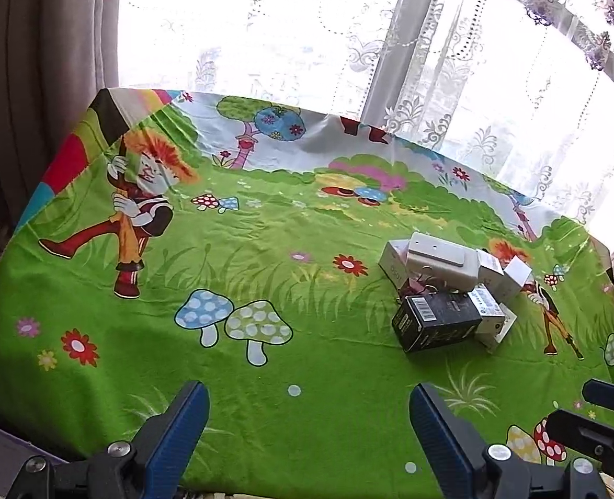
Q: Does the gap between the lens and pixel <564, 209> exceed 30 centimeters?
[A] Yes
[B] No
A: A
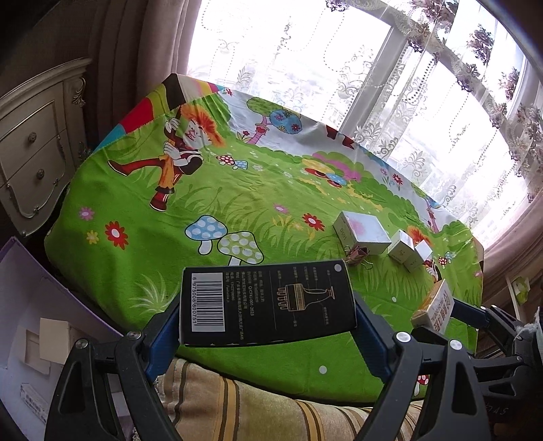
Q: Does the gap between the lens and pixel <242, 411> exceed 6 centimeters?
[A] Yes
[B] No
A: A
